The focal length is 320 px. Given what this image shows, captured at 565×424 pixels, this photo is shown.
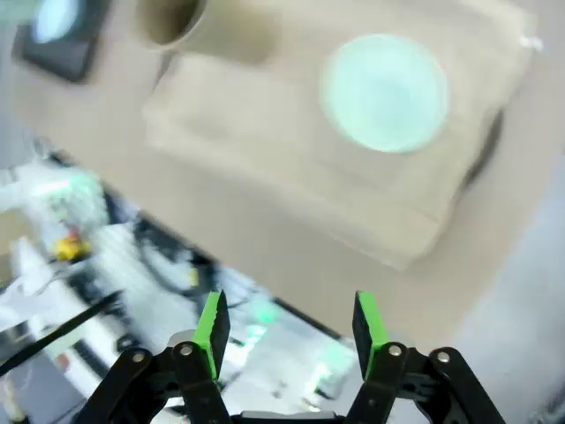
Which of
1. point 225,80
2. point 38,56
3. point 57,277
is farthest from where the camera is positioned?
point 57,277

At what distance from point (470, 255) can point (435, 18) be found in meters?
0.28

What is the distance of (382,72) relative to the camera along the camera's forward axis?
27.7cm

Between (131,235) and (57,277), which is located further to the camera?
(57,277)

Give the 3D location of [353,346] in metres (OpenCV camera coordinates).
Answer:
(0.132, 0.252, 0.589)

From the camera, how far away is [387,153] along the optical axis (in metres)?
0.34

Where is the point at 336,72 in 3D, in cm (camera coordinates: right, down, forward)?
(4.9, -14.4, 29.2)

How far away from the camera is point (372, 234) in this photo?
354 millimetres

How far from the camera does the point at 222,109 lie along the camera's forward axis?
39.6 centimetres

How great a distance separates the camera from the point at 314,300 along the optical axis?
43.0cm

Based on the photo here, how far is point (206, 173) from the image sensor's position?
0.44 meters

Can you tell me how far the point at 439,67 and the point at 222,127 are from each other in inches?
10.74

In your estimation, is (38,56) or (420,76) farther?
(38,56)

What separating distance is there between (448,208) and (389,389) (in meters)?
0.28

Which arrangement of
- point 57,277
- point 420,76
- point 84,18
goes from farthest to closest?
1. point 57,277
2. point 84,18
3. point 420,76

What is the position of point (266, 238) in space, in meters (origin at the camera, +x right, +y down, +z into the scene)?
(-0.028, 0.027, 0.433)

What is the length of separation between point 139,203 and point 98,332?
0.61m

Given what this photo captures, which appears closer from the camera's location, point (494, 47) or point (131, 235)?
point (494, 47)

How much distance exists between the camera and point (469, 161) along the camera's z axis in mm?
309

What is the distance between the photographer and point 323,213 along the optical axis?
377 millimetres

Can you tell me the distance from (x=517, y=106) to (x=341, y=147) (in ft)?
0.71

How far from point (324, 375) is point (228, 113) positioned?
524mm

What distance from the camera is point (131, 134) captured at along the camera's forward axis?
1.540ft
